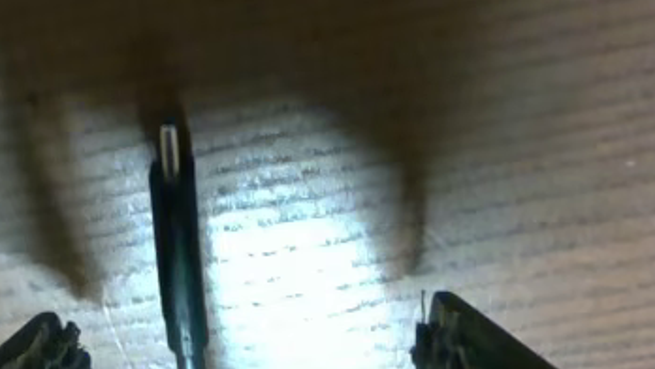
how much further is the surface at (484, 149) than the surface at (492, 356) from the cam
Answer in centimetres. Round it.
~2 centimeters

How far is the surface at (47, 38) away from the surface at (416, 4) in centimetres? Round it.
~5 centimeters

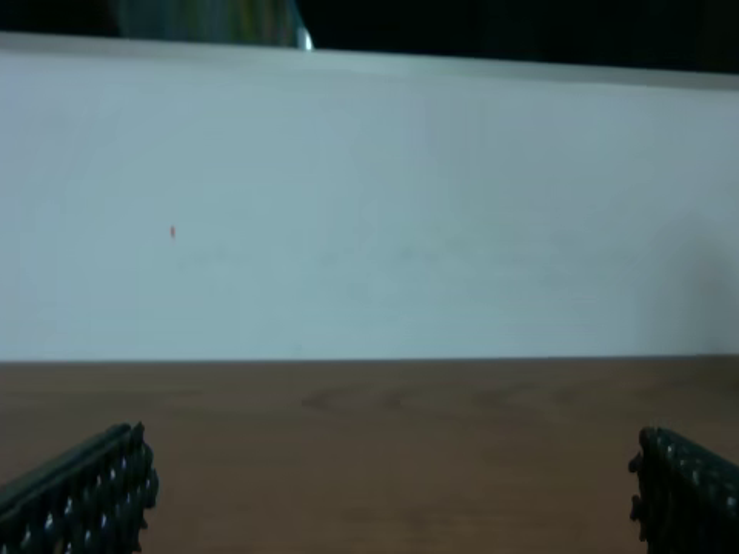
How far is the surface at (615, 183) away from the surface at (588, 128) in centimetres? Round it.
~8 centimeters

